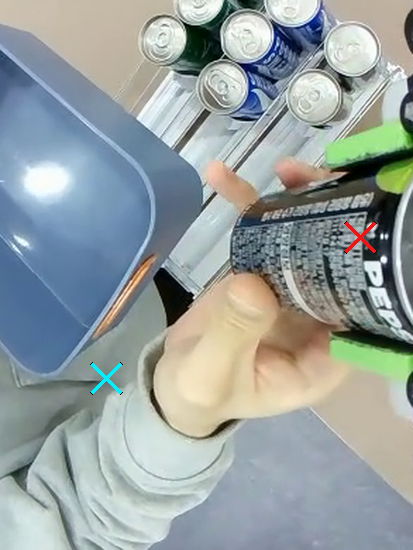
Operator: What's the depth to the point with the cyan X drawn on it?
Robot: Approx. 54.8 cm.
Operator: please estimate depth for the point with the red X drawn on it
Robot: Approx. 11.4 cm.
